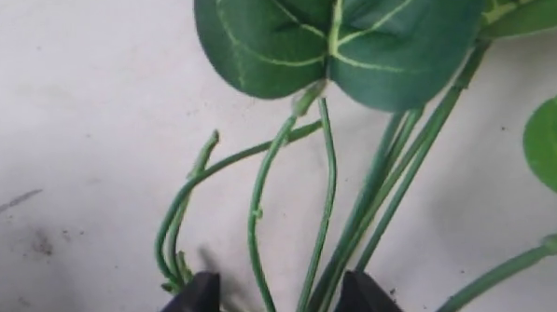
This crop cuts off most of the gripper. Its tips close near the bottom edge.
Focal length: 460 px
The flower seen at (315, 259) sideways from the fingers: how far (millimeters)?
13 mm right
